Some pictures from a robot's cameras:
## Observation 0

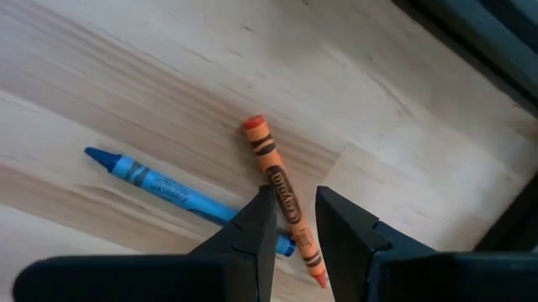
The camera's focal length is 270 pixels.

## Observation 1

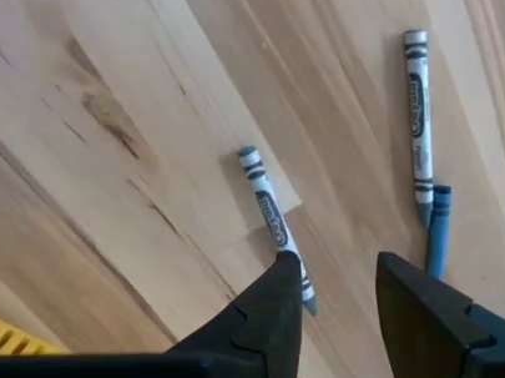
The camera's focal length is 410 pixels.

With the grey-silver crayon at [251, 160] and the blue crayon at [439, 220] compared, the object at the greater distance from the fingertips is the blue crayon.
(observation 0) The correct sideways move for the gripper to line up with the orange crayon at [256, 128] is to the left.
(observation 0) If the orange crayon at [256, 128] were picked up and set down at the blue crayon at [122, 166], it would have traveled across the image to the left.
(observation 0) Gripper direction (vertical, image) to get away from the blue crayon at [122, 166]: down.
